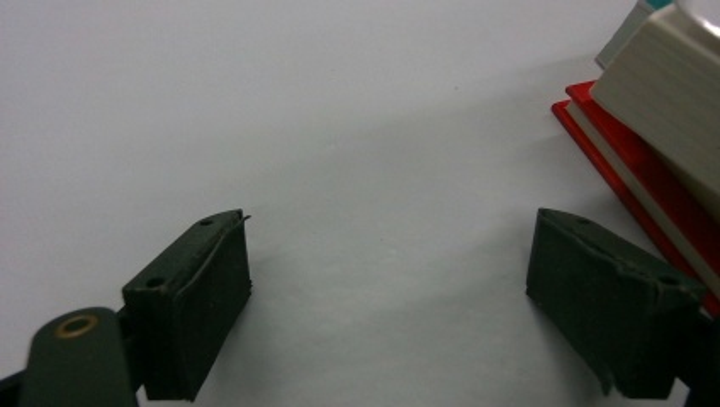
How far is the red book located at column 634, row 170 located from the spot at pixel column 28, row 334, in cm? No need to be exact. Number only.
17
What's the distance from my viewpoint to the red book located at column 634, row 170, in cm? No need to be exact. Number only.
11
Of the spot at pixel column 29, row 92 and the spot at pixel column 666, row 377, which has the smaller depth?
spot at pixel column 666, row 377
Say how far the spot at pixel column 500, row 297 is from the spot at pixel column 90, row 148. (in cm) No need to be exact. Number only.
14
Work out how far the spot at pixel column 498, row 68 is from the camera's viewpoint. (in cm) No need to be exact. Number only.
15
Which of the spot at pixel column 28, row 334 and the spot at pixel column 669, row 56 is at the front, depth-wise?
spot at pixel column 669, row 56
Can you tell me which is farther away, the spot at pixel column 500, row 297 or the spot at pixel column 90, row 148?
spot at pixel column 90, row 148
